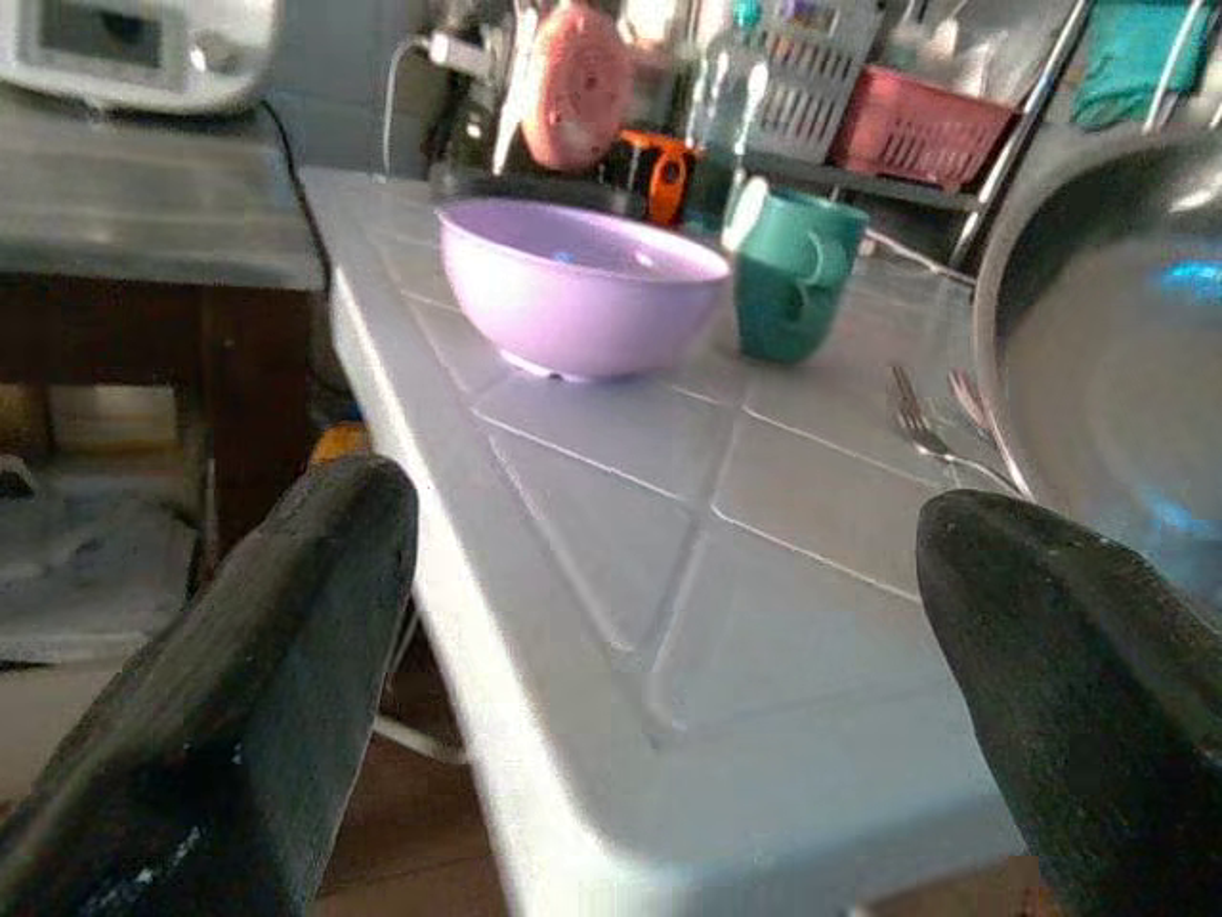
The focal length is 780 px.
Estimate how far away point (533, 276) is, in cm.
32.4
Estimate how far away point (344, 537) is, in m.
0.076
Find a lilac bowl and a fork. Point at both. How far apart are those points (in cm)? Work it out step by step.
Lilac bowl: pixel (583, 295), depth ≈ 32.6 cm
Fork: pixel (909, 415), depth ≈ 43.6 cm
Offset across the image ≈ 18.4 cm
Depth offset = 43.6 - 32.6 = 11.0 cm
Total distance = √(offset across the image² + depth offset²) = √(18.4² + 11.0²) = 21.4 cm
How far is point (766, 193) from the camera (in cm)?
42.5
